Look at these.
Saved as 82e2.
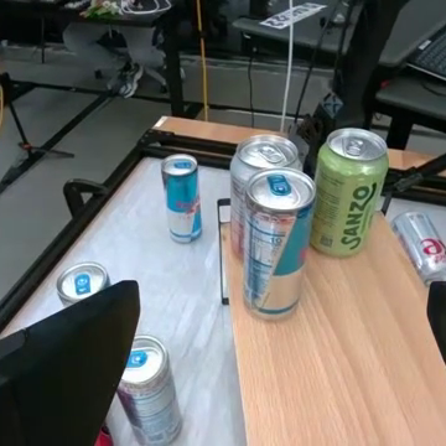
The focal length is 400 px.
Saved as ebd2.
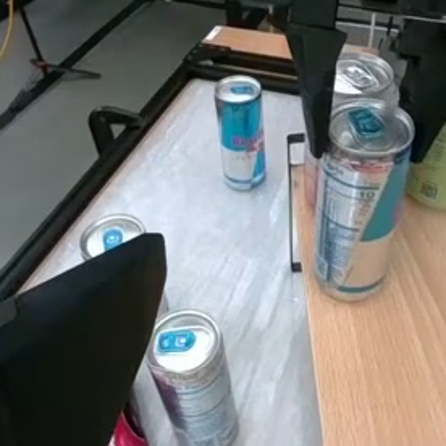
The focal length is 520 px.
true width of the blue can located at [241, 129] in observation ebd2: 0.048 metres.
